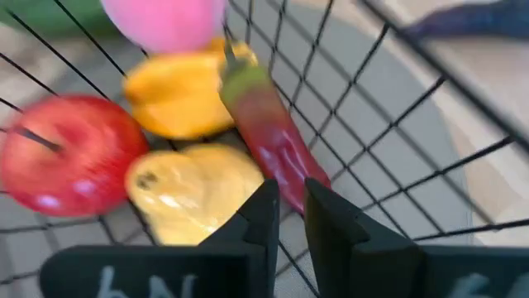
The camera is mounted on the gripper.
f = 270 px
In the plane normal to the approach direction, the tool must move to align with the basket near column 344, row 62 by 6.4 centimetres right and 4.3 centimetres up.
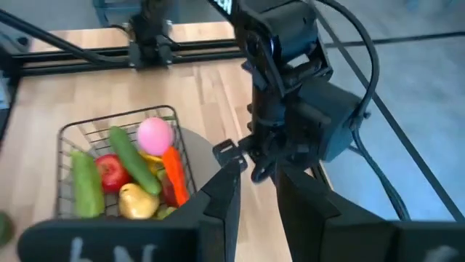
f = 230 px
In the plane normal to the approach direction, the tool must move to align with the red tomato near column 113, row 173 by 24.9 centimetres left and 19.1 centimetres down.
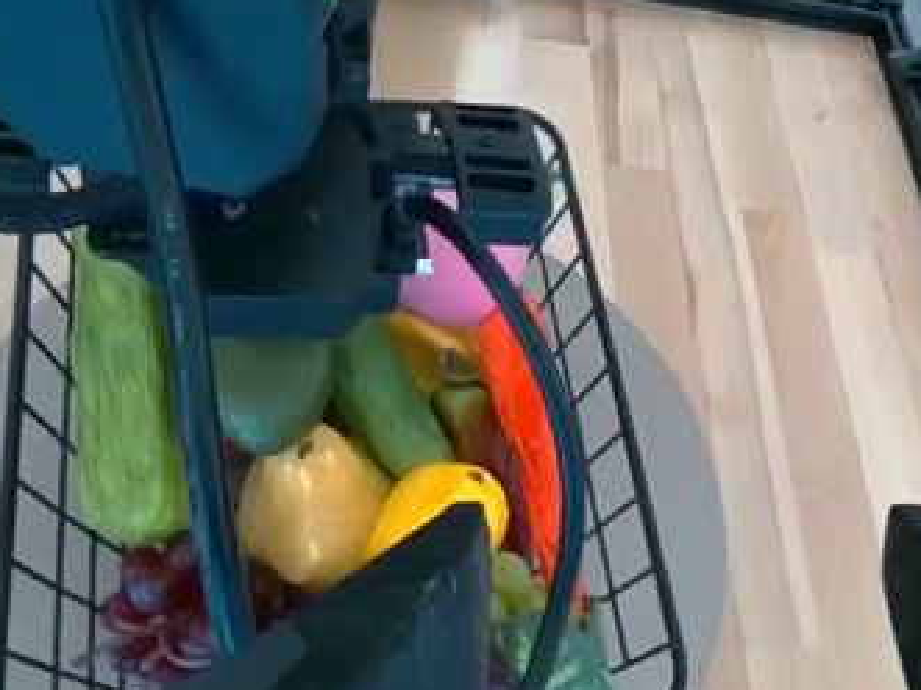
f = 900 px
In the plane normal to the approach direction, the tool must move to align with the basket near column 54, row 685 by 23.4 centimetres left and 18.7 centimetres down.
